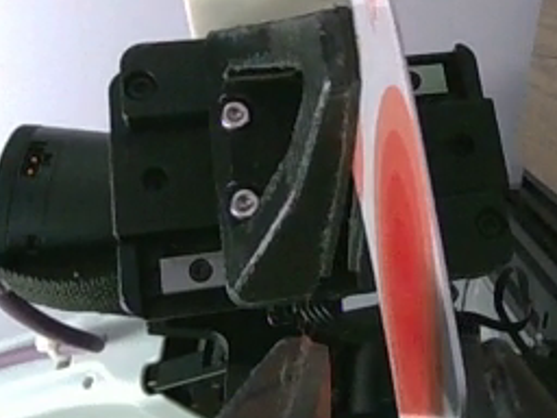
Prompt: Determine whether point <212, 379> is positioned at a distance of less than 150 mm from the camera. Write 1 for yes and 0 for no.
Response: 0

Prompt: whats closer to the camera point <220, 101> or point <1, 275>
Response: point <220, 101>

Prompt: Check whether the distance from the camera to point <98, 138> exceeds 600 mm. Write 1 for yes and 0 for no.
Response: 0

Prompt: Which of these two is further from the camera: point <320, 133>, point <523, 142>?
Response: point <523, 142>

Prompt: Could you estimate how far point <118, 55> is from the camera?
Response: 692 mm

